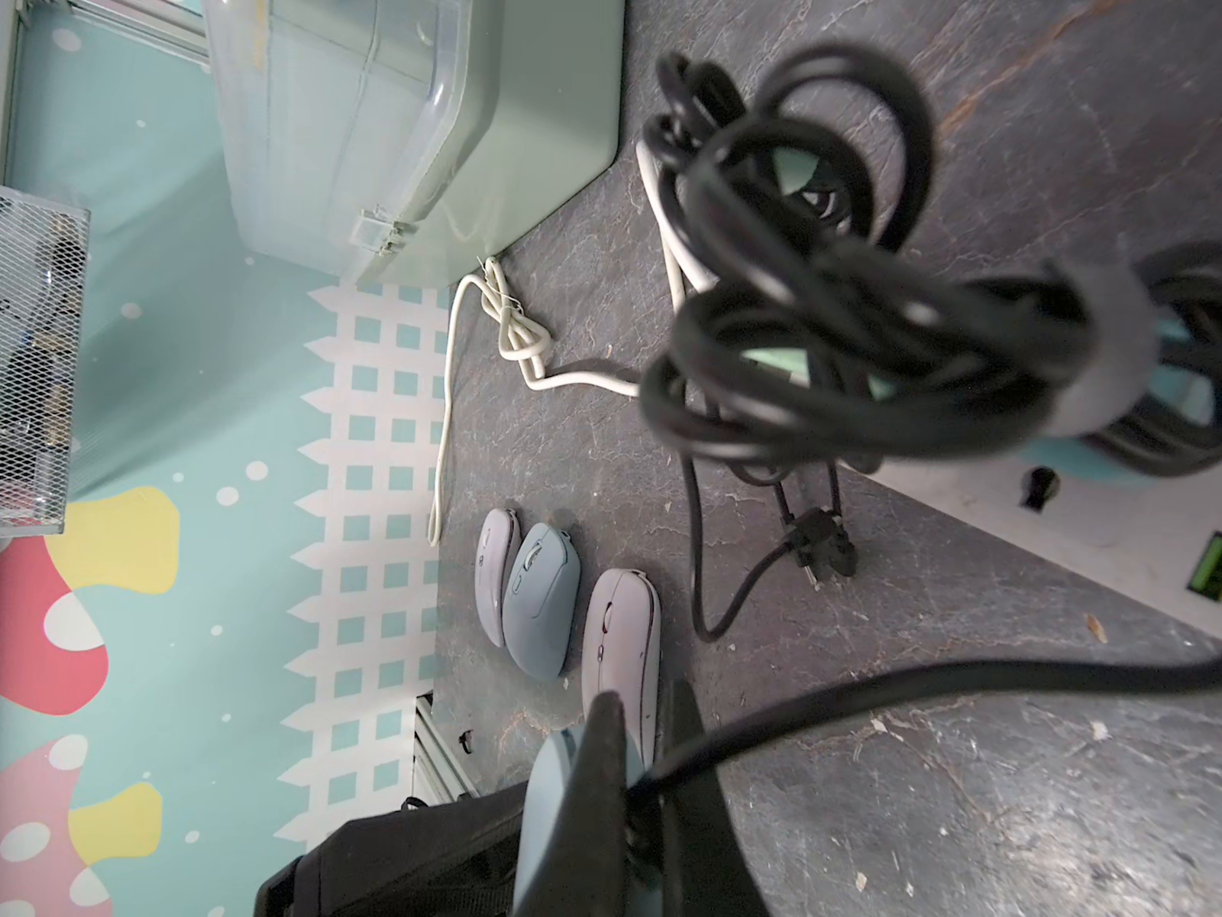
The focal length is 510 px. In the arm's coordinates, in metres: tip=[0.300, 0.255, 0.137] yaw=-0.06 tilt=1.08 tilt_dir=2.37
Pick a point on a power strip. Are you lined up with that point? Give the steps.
Power strip: pixel (1180, 542)
Spot straight below the gripper: (955, 649)
Error right in the image ≈ 0.060 m
Error up in the image ≈ 0.034 m
Image right, in the arm's axes = (cos(yaw), sin(yaw)) = (cos(-0.06), sin(-0.06)) = (0.998, -0.060)
Image up, in the arm's axes = (-sin(yaw), cos(yaw)) = (0.060, 0.998)
Move = error right · image right + error up · image up = 0.060 · (0.998, -0.060) + 0.034 · (0.060, 0.998) = (0.062, 0.030) m
New position = tip + move = (0.300, 0.255) + (0.062, 0.030) = (0.362, 0.285) m
Length of the move = √(0.062² + 0.030²) = 0.069 m
Lined up (within 0.02 m)? 0.069 ≥ 0.02, so no
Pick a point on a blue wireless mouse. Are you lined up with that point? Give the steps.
Blue wireless mouse: pixel (544, 581)
Spot straight below the gripper: (955, 649)
Error right in the image ≈ -0.248 m
Error up in the image ≈ 0.002 m
Image right, in the arm's axes = (cos(yaw), sin(yaw)) = (cos(-0.06), sin(-0.06)) = (0.998, -0.060)
Image up, in the arm's axes = (-sin(yaw), cos(yaw)) = (0.060, 0.998)
Move = error right · image right + error up · image up = -0.248 · (0.998, -0.060) + 0.002 · (0.060, 0.998) = (-0.247, 0.017) m
New position = tip + move = (0.300, 0.255) + (-0.247, 0.017) = (0.053, 0.272) m
Length of the move = √((-0.247)² + 0.017²) = 0.248 m
Lined up (within 0.02 m)? 0.248 ≥ 0.02, so no
